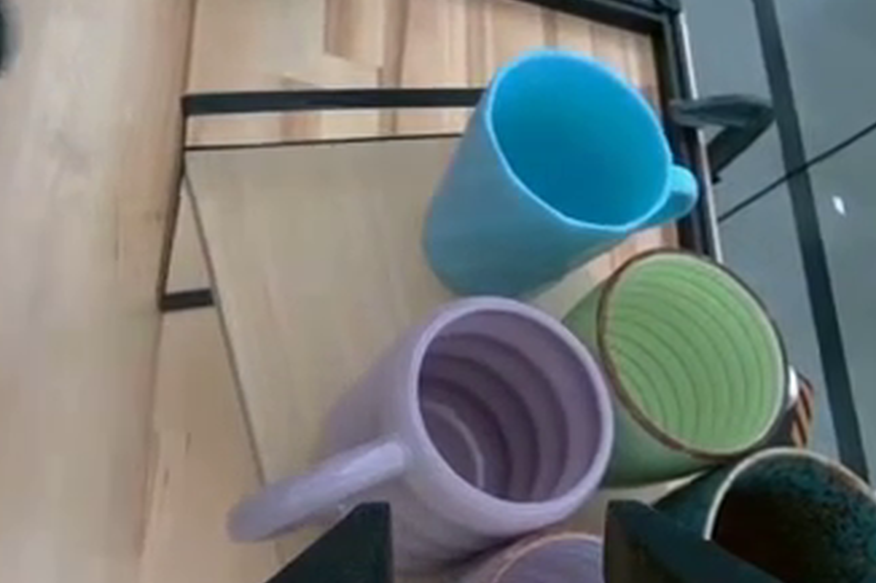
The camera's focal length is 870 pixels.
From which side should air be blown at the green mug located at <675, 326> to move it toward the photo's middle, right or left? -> right
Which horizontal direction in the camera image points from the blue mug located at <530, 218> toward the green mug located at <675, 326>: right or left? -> right
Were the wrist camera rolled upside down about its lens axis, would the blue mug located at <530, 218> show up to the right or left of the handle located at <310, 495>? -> left
